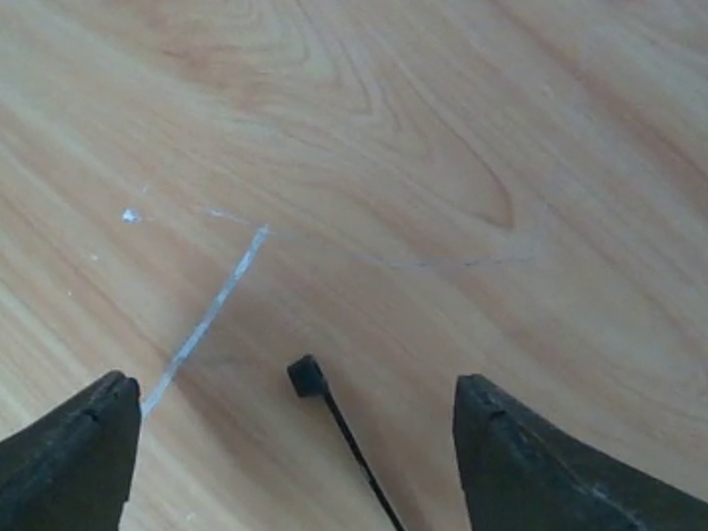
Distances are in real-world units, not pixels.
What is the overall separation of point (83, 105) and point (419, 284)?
0.272 ft

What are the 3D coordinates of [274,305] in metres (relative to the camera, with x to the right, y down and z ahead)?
(-0.017, 0.009, 0.160)

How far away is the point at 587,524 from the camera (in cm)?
8.2

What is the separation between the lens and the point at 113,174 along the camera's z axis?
164 millimetres

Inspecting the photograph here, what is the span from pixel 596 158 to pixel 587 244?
0.70 inches

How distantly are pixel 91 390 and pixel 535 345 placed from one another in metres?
0.087

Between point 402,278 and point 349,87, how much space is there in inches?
1.64

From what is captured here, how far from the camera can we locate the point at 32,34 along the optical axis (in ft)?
0.547

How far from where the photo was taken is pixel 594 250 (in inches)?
6.23

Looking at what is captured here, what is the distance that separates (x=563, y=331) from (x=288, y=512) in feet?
0.222

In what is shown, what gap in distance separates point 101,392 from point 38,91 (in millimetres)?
76

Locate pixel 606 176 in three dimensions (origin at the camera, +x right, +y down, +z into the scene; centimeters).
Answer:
(5.1, -1.8, 15.9)

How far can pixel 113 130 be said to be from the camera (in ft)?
0.539

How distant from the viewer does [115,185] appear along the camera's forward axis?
164mm

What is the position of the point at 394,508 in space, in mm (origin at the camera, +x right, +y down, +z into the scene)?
(8, 50, 157)

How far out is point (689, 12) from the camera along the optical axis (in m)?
0.161

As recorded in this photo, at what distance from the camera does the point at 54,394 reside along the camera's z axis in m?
0.161

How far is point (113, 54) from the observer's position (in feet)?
0.543
